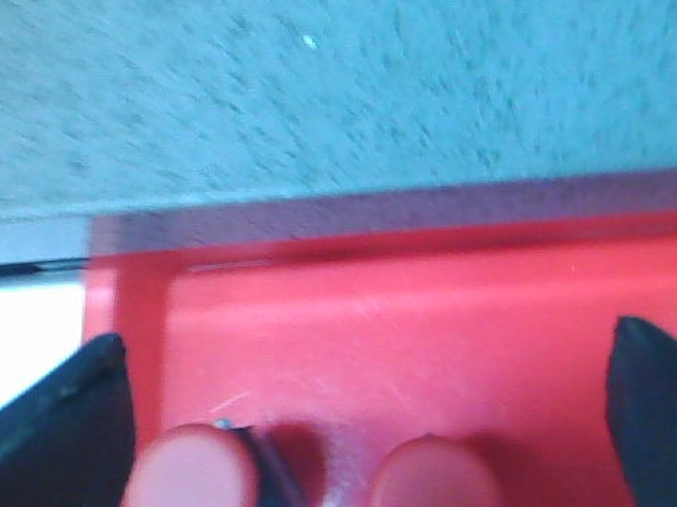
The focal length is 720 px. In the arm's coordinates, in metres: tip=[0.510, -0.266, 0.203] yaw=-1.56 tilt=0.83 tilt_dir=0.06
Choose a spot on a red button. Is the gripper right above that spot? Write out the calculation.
Red button: pixel (434, 493)
Going straight down, the gripper lands at: (401, 450)
Offset right in the image: about 0.008 m
Offset up in the image: about -0.010 m
Image right, in the arm's axes = (cos(yaw), sin(yaw)) = (cos(-1.56), sin(-1.56)) = (0.011, -1.000)
Image up, in the arm's axes = (-sin(yaw), cos(yaw)) = (1.000, 0.011)
Move = offset right * image right + offset up * image up = 0.008 * (0.011, -1.000) + (-0.010) * (1.000, 0.011) = (-0.010, -0.008) m
Goal = tip + move = (0.510, -0.266) + (-0.010, -0.008) = (0.500, -0.274) m
Distance to move = sqrt((-0.010)^2 + (-0.008)^2) = 0.013 m
Lined up (within 0.02 m)? 0.013 < 0.02, so yes
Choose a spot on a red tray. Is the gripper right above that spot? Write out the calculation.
Red tray: pixel (349, 346)
Going straight down, the gripper lands at: (401, 450)
Offset right in the image: about -0.021 m
Offset up in the image: about 0.047 m
Image right, in the arm's axes = (cos(yaw), sin(yaw)) = (cos(-1.56), sin(-1.56)) = (0.011, -1.000)
Image up, in the arm's axes = (-sin(yaw), cos(yaw)) = (1.000, 0.011)
Move = offset right * image right + offset up * image up = -0.021 * (0.011, -1.000) + 0.047 * (1.000, 0.011) = (0.047, 0.022) m
Goal = tip + move = (0.510, -0.266) + (0.047, 0.022) = (0.557, -0.244) m
Distance to move = sqrt(0.047^2 + 0.022^2) = 0.052 m
Lined up (within 0.02 m)? 0.052 >= 0.02, so no
